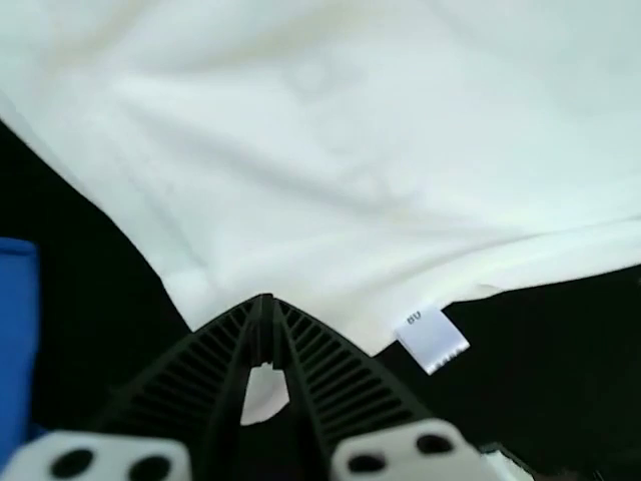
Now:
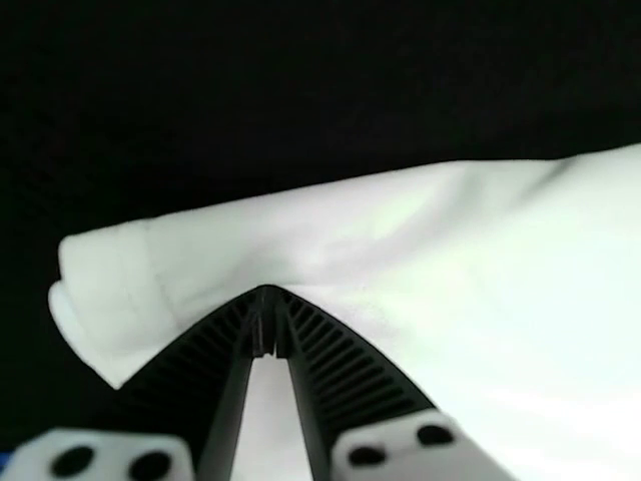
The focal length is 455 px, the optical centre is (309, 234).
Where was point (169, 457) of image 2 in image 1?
on the gripper
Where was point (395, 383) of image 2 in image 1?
on the gripper
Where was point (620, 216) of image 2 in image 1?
out of view
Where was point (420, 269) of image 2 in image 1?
out of view
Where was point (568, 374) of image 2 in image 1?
[439, 60]
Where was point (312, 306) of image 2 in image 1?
moved
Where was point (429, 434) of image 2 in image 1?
on the gripper
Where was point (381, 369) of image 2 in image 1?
on the gripper
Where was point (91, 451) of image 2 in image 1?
on the gripper
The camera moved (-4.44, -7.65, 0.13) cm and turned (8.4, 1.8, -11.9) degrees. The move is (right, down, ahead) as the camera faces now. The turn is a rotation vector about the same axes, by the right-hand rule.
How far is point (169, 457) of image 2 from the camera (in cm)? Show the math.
Match in image 1: it moves with the camera, so can't triangulate
Depth by eye ≈ 7.6 cm
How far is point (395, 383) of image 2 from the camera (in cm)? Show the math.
Match in image 1: it moves with the camera, so can't triangulate
Depth by eye ≈ 9.9 cm
